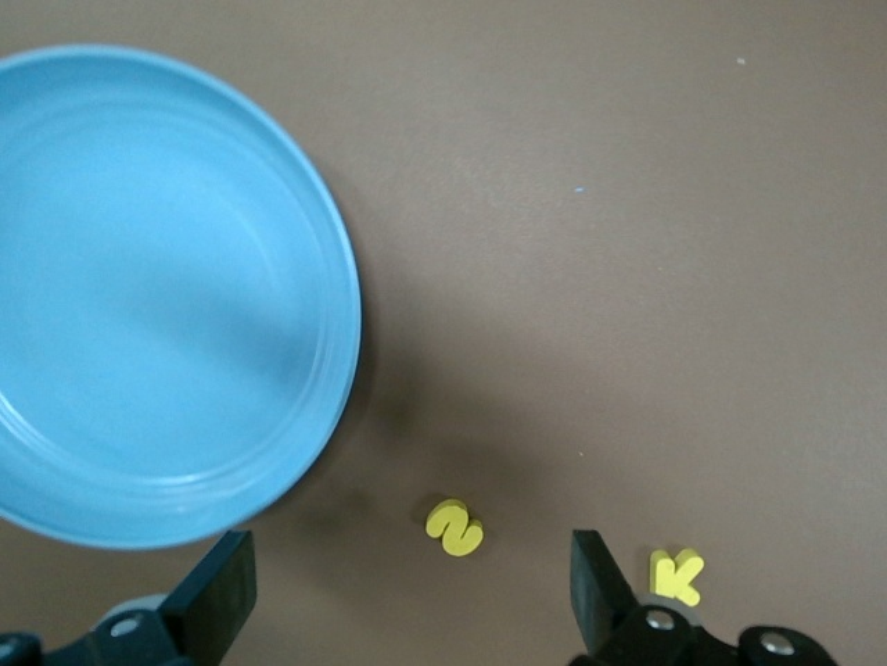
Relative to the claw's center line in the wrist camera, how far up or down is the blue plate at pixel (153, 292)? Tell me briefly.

76mm up relative to the gripper axis.

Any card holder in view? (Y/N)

N

